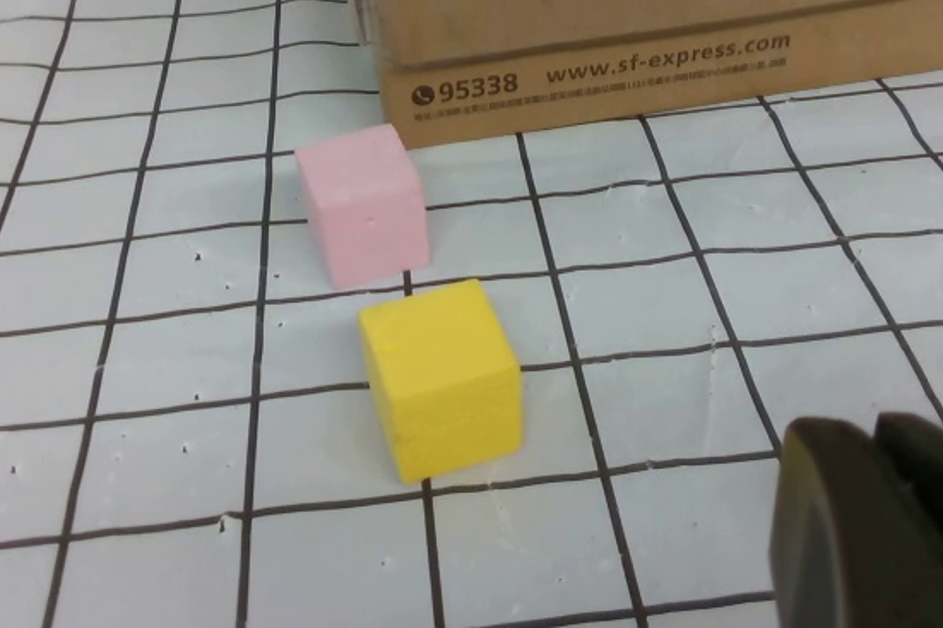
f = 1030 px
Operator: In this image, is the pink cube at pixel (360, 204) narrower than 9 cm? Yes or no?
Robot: Yes.
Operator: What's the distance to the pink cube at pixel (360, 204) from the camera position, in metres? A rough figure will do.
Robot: Approximately 0.32 m.
